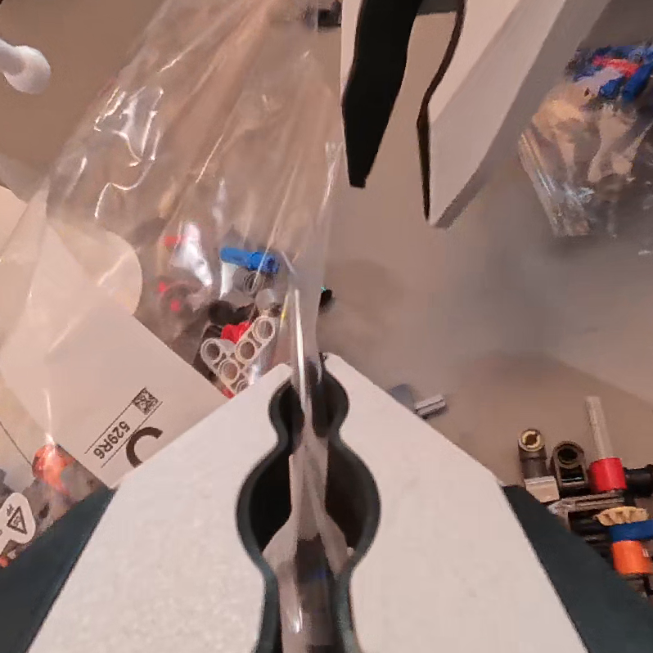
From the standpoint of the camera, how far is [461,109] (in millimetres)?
143

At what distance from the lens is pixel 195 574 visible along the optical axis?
3.01 inches

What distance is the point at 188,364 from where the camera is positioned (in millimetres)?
183

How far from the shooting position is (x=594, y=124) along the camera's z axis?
23.5 cm

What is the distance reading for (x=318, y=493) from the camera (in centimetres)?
13.9

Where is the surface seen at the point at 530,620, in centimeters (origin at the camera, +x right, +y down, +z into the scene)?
(2.3, 3.4, 7.1)

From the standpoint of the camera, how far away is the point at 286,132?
0.24 metres

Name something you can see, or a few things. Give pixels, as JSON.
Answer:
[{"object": "clear parts bag", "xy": [207, 120]}]

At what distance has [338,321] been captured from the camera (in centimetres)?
23.3

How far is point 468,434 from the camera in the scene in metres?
0.20
